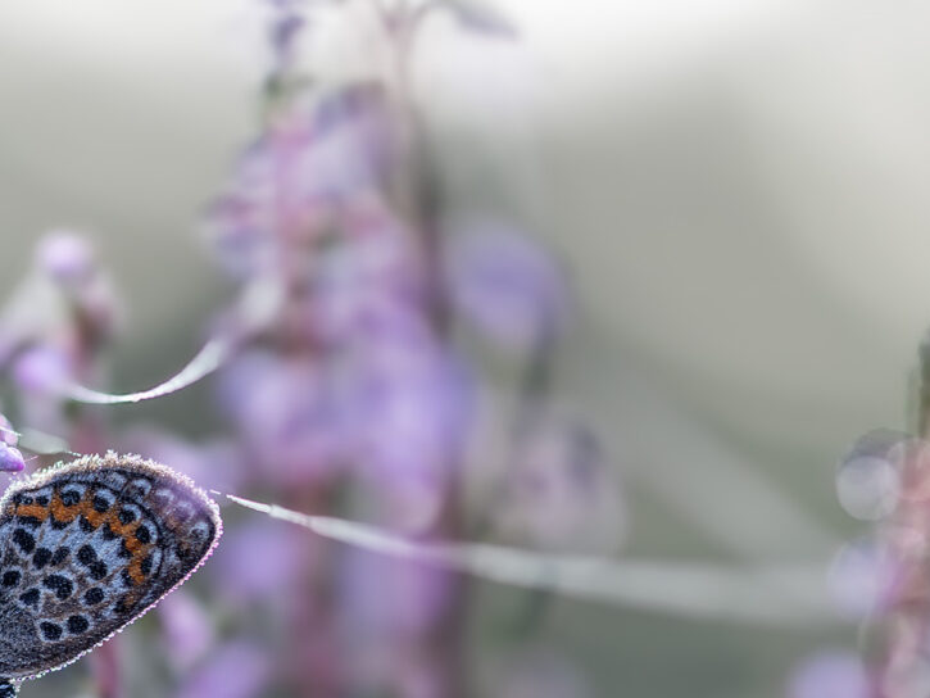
Say the depth of the butterfly at (71, 569). (Unit: cm) No need to be exact. Don't use digits.
Eleven centimetres
What depth would a depth sensor at the camera report for the thin web thread at (602, 576) (cm)? No need to be exact. Don't use digits.
Fifteen centimetres
Would pixel (309, 661) be farther from the viewpoint than pixel (162, 535)? Write 1 for yes and 0 for no.
1
Tell me the distance from the viewpoint to pixel (513, 683). (Unit: cm) No need to be exact. Don't use digits.
Sixteen centimetres
